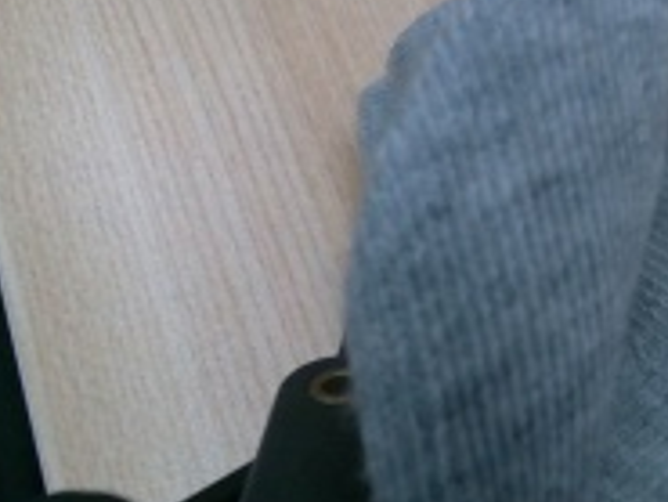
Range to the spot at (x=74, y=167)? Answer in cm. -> 14.1 centimetres
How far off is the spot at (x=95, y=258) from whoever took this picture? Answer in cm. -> 13.5 centimetres
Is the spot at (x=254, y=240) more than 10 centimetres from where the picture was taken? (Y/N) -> Y
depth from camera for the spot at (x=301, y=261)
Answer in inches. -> 5.0 inches
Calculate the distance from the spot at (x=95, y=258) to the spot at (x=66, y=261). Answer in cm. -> 0.5 centimetres
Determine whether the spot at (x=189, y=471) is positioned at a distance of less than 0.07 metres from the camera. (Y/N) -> N
